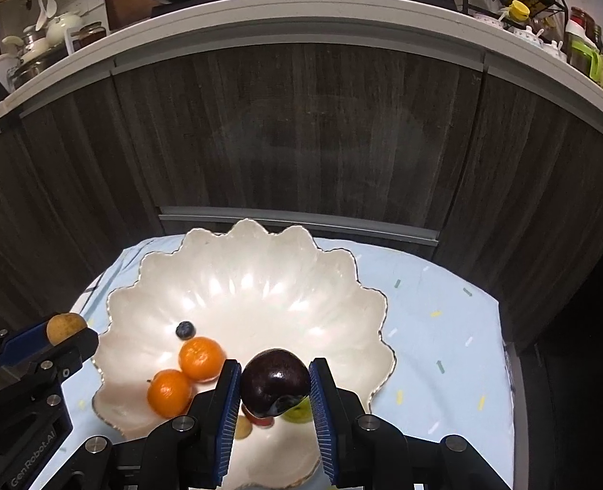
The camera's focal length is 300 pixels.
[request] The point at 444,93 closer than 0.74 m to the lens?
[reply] Yes.
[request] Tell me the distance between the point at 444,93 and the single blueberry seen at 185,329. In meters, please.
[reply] About 0.463 m, straight-line.
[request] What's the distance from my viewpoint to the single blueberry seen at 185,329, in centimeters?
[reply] It's 29.1 cm away.
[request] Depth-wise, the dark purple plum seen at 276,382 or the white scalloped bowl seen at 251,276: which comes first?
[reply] Going with the dark purple plum.
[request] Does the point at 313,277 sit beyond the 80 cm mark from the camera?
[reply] No.
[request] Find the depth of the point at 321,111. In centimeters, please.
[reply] Somewhere near 41.4 cm.
